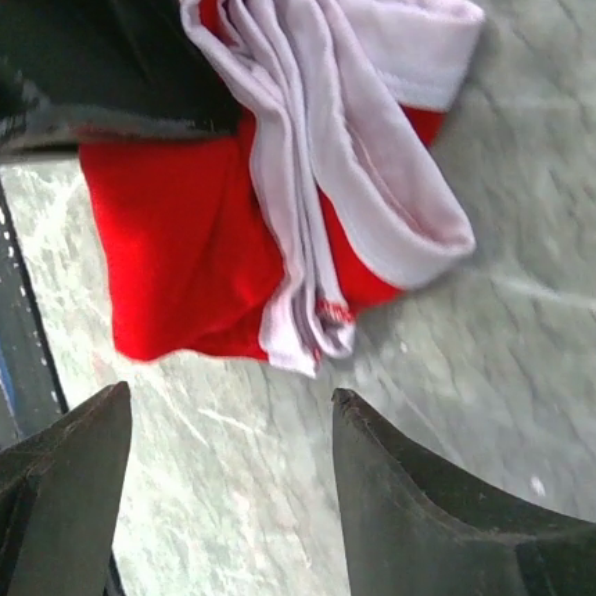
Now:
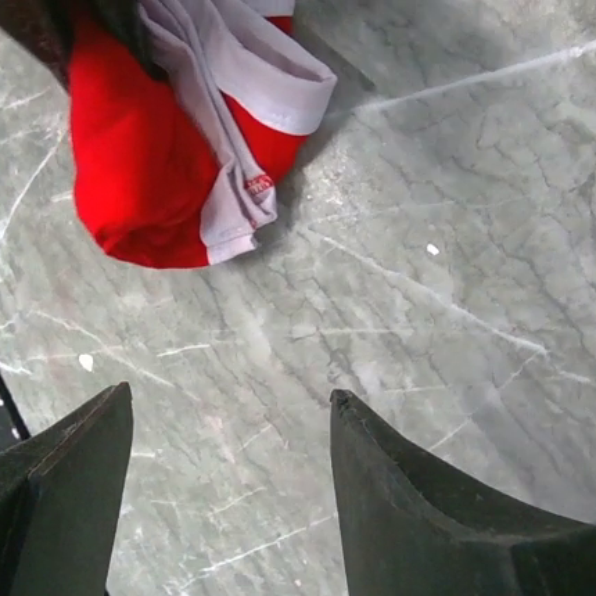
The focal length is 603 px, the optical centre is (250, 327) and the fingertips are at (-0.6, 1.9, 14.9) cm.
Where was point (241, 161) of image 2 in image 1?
[320, 282]
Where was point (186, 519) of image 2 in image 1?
[197, 561]
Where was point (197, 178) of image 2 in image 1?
[256, 278]
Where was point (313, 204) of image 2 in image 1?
[406, 358]
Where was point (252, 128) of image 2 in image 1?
[345, 254]
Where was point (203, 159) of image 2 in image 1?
[266, 262]
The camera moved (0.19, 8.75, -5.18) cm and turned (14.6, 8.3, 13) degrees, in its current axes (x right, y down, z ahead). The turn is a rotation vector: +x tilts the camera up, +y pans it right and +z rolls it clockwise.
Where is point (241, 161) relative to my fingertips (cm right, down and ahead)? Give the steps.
In image 1: (320, 282)
Lens distortion: small
With the camera's turn undone = (320, 282) rotated by (-14.6, -8.3, -13) degrees = (238, 431)
Disparity in y = 431 - 161 = 270 px
Pixels from centre = 431 - 327 = 104 px
Depth = (focal length · move down - pixels from centre · move ahead) / disparity = (603 · 8.75 - 104 · (-5.18)) / 270 = (5276.25 - (-538.72)) / 270 = 5814.97 / 270 = 21.5 cm
Right of the camera = (x - centre x) · depth / focal length = (241 - 250) · 21.5 / 603 = -0.3 cm
Down from the camera = (y - centre y) · depth / focal length = (161 - 327) · 21.5 / 603 = -5.9 cm
From the fingertips = (right, down, depth) - fingertips = (-0.3, -5.9, 21.5) - (-0.6, 1.9, 14.9) = (0.3, -7.8, 6.6) cm
Between the fingers? no
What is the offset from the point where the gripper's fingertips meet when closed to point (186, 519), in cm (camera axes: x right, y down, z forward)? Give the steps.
In image 1: (197, 561)
Lens distortion: small
With the camera's turn undone = (197, 561) rotated by (-14.6, -8.3, -13) degrees = (176, 786)
Disparity in y = 786 - 519 = 267 px
Pixels from centre = 786 - 327 = 459 px
Depth = (focal length · move down - pixels from centre · move ahead) / disparity = (603 · 8.75 - 459 · (-5.18)) / 267 = (5276.25 - (-2377.62)) / 267 = 7653.87 / 267 = 28.7 cm
Right of the camera = (x - centre x) · depth / focal length = (186 - 250) · 28.7 / 603 = -3.0 cm
Down from the camera = (y - centre y) · depth / focal length = (519 - 327) · 28.7 / 603 = 9.1 cm
From the fingertips = (right, down, depth) - fingertips = (-3.0, 9.1, 28.7) - (-0.6, 1.9, 14.9) = (-2.4, 7.2, 13.8) cm
Between the fingers? no
